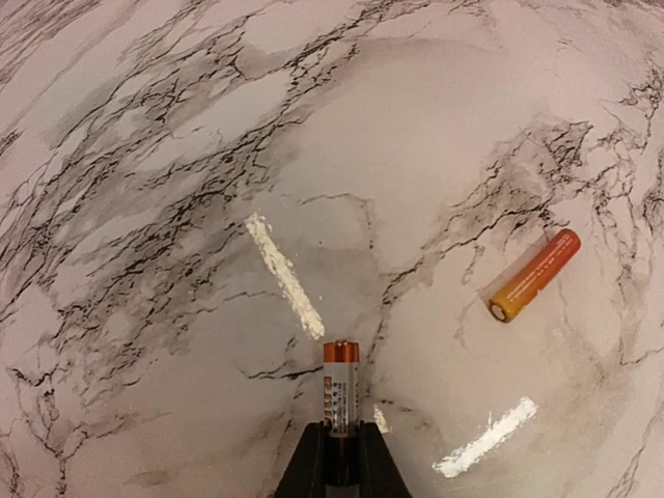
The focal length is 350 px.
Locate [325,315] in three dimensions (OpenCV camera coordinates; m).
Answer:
(-0.004, 0.018, 0.108)

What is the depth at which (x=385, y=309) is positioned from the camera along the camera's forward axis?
10.8 cm

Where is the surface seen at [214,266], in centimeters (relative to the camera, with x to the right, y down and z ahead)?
(-4.2, 0.3, 11.3)

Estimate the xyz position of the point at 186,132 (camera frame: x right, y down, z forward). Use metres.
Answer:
(-0.063, -0.051, 0.129)

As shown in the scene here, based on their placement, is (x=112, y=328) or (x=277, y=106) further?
(x=277, y=106)

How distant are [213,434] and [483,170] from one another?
0.133m

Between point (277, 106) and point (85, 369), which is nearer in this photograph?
point (85, 369)

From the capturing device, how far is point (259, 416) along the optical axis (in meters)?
0.099

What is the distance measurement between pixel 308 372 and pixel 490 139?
0.111 metres

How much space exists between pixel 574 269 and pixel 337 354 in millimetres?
92

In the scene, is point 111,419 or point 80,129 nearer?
point 111,419

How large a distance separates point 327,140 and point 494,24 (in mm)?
127

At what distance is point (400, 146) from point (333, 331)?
72 mm

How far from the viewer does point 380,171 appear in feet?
0.402

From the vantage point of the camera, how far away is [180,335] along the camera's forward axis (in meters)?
0.106

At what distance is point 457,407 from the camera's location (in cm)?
9.9

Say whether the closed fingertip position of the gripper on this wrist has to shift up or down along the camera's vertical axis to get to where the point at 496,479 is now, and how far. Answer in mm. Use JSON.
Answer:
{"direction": "down", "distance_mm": 20}

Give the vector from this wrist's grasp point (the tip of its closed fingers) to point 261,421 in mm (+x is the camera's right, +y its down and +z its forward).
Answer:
(-25, -2, 5)

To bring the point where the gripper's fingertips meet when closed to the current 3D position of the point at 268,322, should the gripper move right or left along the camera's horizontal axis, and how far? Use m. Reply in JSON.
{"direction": "left", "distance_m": 0.023}

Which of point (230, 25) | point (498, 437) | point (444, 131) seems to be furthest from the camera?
point (230, 25)

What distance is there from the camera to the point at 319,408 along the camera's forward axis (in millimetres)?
99

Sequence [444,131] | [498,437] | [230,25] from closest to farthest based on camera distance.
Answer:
1. [498,437]
2. [444,131]
3. [230,25]

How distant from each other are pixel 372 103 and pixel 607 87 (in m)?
0.142

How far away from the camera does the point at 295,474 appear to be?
66 millimetres

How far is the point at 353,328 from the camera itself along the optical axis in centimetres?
10.7

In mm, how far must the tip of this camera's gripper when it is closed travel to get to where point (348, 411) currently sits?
8

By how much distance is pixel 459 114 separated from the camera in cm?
13.1
